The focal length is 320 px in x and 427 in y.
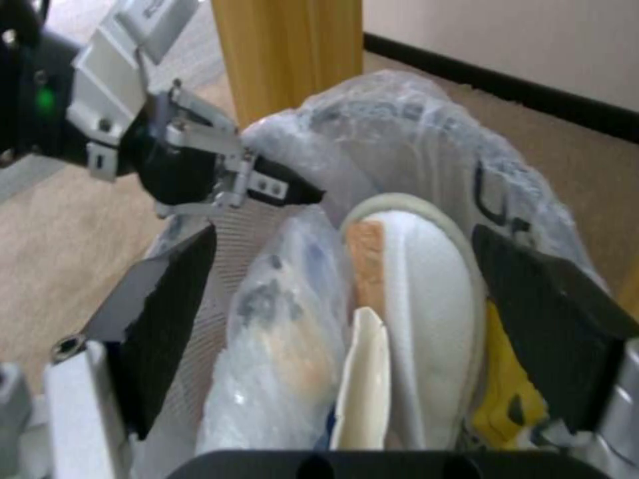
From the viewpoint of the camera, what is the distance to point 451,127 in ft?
0.549

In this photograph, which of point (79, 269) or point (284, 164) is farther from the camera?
point (79, 269)

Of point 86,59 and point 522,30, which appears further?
point 522,30

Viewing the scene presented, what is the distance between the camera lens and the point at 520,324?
0.329ft

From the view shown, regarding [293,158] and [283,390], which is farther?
[293,158]

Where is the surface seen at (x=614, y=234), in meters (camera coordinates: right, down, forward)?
(0.563, -0.005, 0.606)

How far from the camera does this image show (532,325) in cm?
9.5

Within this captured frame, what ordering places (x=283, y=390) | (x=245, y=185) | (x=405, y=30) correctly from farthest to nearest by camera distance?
(x=405, y=30), (x=245, y=185), (x=283, y=390)

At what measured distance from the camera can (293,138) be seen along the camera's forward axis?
192 mm

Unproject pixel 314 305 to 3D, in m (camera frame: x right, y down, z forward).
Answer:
(-0.002, 0.025, 0.157)

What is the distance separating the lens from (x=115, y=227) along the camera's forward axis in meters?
0.765

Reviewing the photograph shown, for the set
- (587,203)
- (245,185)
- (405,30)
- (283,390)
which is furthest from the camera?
(405,30)

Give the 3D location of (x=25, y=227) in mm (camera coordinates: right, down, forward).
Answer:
(-741, -20, 809)

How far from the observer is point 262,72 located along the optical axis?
67.7cm

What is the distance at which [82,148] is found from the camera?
150 mm

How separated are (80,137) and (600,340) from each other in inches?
7.74

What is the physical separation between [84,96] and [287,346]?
0.123 metres

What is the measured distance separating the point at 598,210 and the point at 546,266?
74.6 cm

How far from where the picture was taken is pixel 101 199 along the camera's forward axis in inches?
32.55

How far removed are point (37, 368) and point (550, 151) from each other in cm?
113.2

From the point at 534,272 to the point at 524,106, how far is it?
969 mm

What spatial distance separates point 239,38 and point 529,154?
68.6cm

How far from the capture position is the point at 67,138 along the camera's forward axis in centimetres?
14.8
